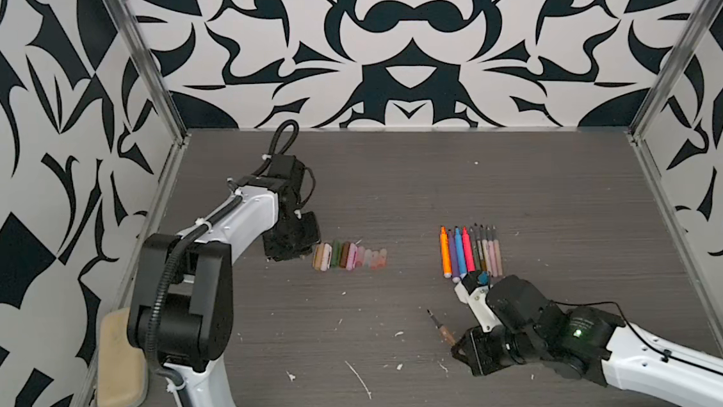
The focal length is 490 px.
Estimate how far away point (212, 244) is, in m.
0.520
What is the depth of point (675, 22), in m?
1.047
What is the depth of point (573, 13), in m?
1.033
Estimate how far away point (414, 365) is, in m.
0.864
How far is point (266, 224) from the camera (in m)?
0.688
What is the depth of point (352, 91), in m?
1.193
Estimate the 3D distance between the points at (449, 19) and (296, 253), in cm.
58.8
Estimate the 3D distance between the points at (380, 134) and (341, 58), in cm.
23.2
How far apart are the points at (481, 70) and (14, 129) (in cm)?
90.6
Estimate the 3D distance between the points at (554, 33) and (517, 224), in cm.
43.0
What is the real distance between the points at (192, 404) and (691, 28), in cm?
114.7
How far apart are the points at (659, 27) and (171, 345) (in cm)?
110.3
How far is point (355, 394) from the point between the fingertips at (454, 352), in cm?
19.1
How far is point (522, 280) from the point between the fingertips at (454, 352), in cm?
23.8
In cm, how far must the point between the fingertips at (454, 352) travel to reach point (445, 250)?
24.7
